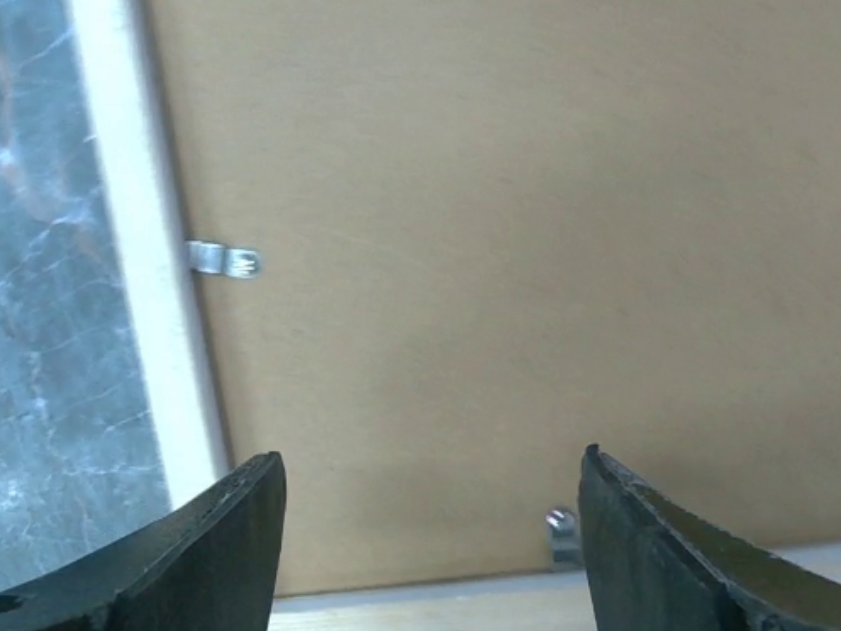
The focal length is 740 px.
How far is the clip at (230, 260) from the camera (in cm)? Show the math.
True span ≈ 2.0 cm
Edges: (188, 255), (260, 265)
Span in the image = √((260 - 188)² + (265 - 255)²) = 73 px
Depth = focal length · true span / span in the image = 740 · 2.0 / 73 = 20.3 cm
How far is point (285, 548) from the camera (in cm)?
21.1
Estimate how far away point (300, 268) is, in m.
0.20
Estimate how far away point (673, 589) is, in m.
0.09
